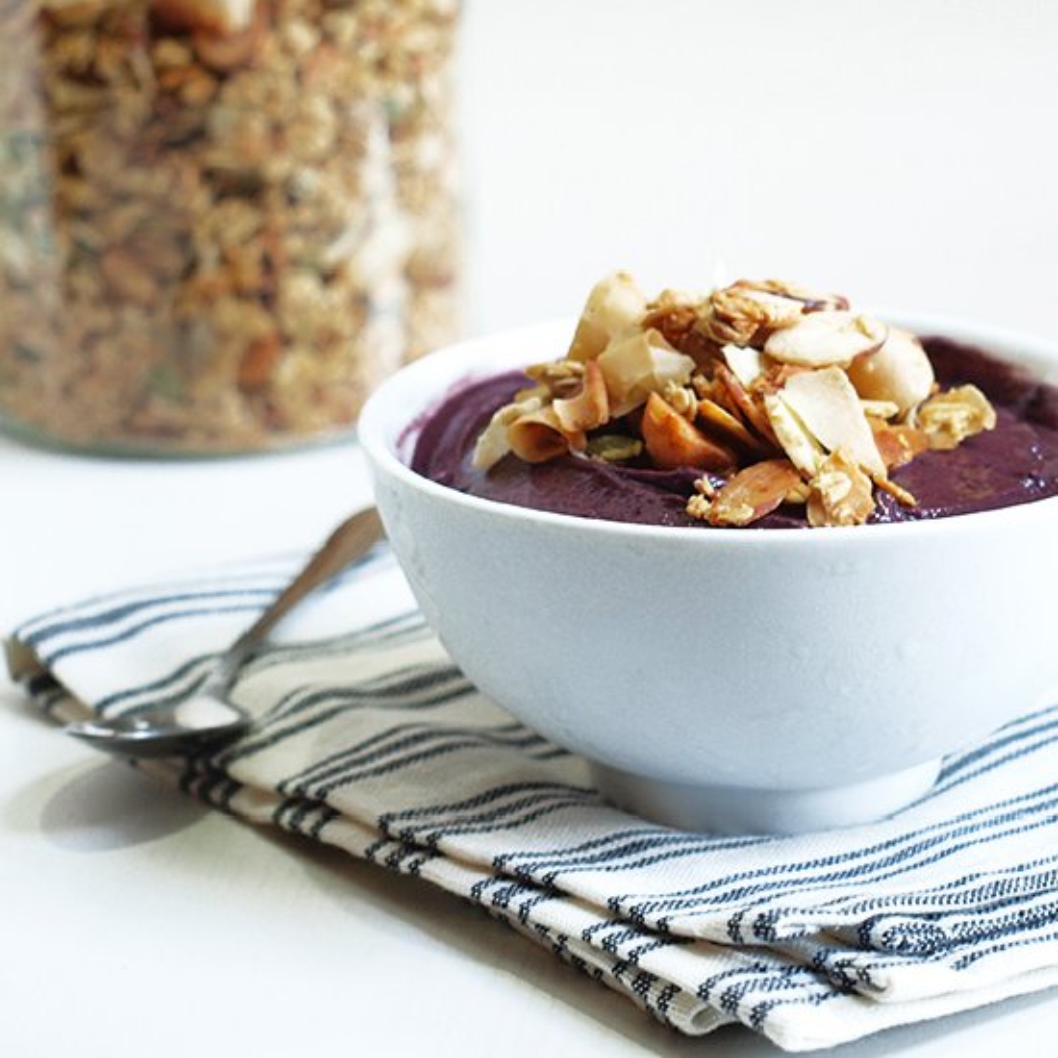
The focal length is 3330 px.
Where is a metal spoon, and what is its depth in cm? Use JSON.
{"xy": [212, 697], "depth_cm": 64.3}
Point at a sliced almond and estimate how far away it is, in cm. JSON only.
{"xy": [826, 339], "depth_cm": 59.0}
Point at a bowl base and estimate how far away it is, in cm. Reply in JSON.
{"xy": [764, 803], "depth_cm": 58.3}
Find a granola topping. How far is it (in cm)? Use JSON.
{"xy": [743, 401], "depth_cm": 57.7}
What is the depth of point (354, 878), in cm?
59.0
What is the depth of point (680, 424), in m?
0.57
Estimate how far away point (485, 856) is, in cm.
56.8
